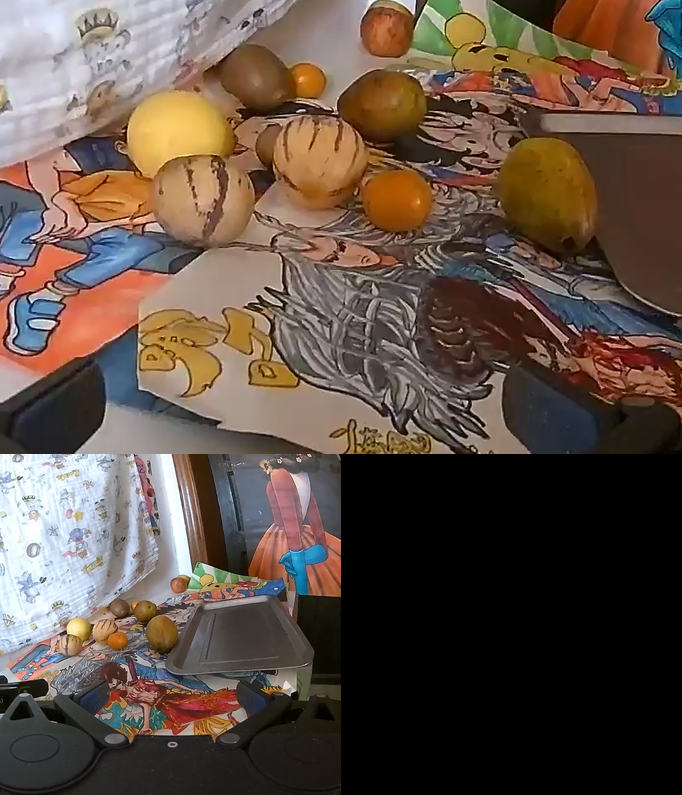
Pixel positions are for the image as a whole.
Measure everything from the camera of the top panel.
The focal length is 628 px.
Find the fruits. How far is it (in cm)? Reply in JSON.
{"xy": [325, 159], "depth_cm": 32.1}
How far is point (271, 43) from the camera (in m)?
0.590
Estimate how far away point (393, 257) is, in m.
0.298
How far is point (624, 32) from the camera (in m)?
0.887
